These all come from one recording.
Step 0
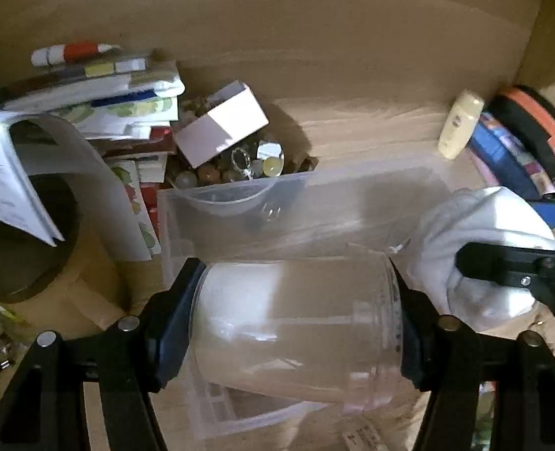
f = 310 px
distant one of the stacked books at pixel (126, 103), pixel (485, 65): Pixel (485, 65)
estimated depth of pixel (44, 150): 0.13 m
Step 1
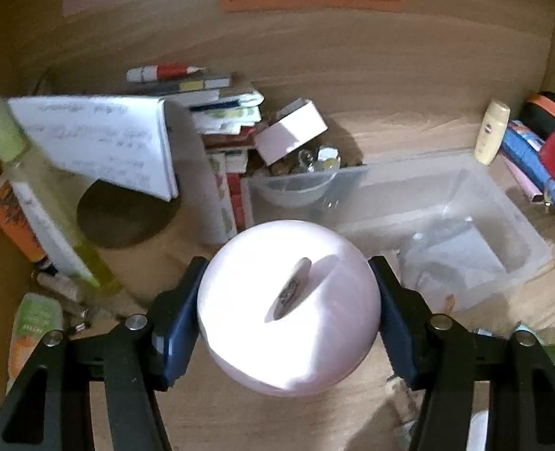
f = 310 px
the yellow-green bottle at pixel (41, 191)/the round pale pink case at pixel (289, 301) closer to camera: The round pale pink case
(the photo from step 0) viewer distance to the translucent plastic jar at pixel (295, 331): 0.09 m
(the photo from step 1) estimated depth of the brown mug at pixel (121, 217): 0.20 m
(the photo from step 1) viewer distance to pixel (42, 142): 0.16 m
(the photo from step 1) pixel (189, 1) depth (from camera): 0.24 m
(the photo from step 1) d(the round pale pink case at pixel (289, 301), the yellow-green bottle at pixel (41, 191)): 0.21 m
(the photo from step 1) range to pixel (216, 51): 0.28 m
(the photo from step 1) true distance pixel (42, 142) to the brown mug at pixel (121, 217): 0.08 m
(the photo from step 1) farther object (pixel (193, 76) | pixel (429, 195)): Pixel (429, 195)
